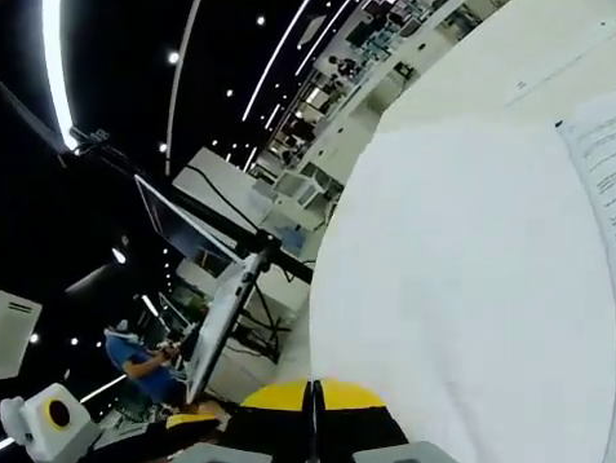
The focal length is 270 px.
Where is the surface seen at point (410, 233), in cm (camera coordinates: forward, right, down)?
(32.4, 12.7, 0.0)

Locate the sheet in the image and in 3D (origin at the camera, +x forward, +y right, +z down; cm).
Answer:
(452,309), at (18.8, 11.5, 5.9)

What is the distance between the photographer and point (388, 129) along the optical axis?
73.8cm

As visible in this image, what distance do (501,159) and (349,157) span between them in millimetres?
2467

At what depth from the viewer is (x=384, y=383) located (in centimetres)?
20.2

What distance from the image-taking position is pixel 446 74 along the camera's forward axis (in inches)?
21.98

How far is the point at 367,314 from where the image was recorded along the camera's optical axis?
0.982ft

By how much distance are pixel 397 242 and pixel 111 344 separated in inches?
79.83

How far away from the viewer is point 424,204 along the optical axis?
1.085ft

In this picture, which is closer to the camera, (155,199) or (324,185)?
(155,199)

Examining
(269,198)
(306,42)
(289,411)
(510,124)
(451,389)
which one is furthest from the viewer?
(306,42)

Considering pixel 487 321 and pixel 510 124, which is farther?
pixel 510 124

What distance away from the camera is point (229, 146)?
538.9 centimetres

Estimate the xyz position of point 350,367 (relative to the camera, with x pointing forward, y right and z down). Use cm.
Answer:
(26.1, 4.6, 14.3)

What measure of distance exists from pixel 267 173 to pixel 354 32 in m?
3.506

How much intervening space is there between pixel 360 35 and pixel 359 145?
3760 mm

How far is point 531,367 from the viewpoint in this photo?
98 mm

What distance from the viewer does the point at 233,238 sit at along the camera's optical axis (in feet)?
1.866
